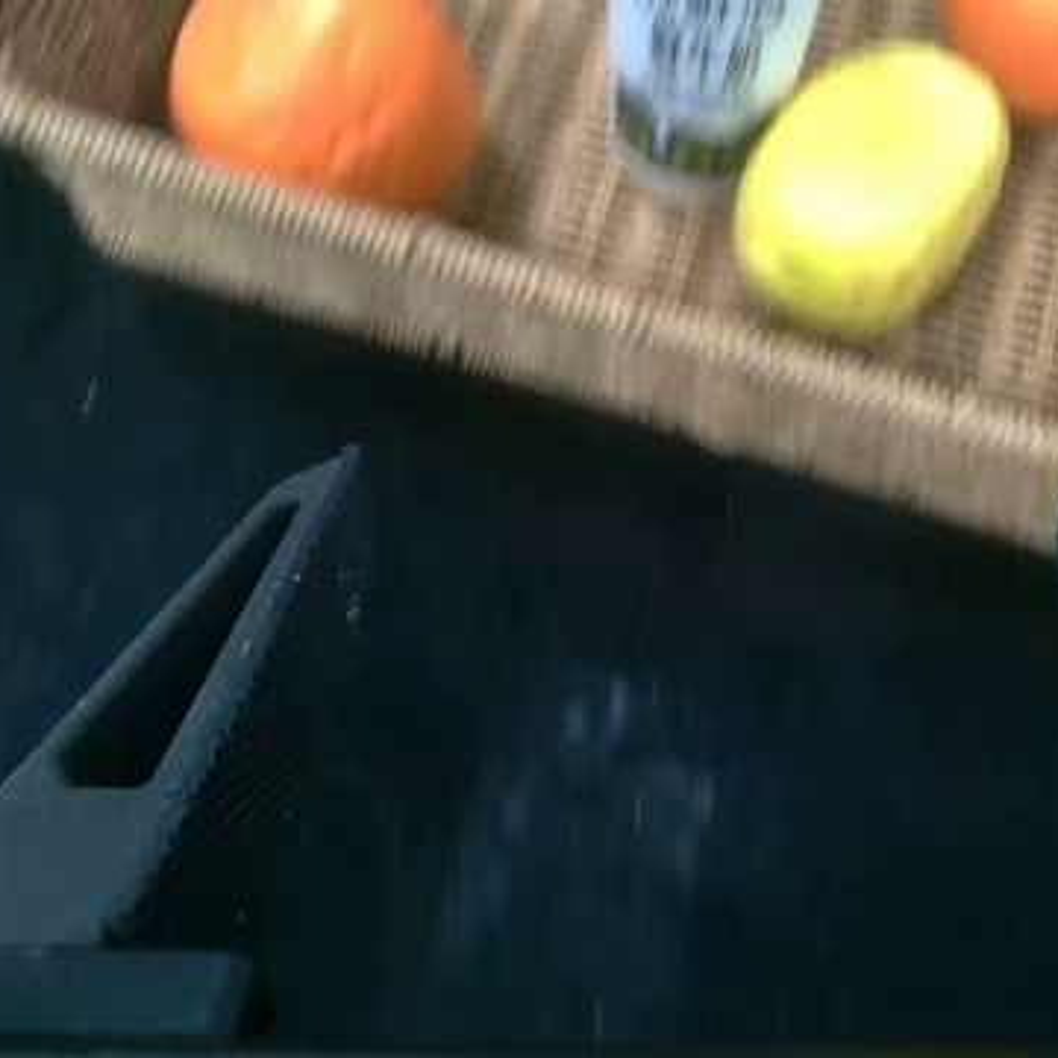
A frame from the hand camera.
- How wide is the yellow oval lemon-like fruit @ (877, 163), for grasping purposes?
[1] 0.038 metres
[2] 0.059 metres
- 2
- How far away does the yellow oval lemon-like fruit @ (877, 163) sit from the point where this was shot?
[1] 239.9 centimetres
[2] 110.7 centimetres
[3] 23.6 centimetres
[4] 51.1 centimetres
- 3
